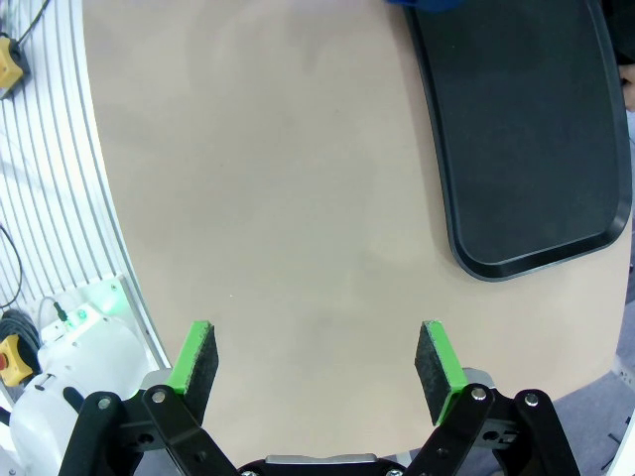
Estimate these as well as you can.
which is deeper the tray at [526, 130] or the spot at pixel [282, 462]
The tray at [526, 130]
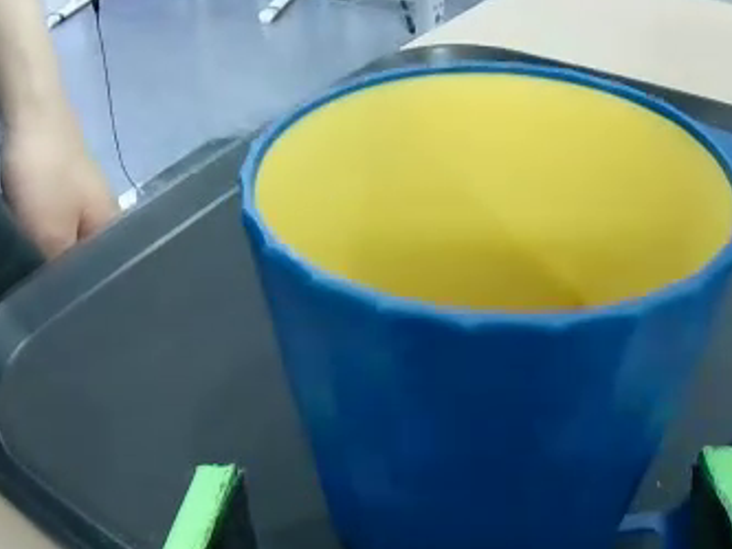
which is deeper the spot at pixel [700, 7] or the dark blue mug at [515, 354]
The spot at pixel [700, 7]
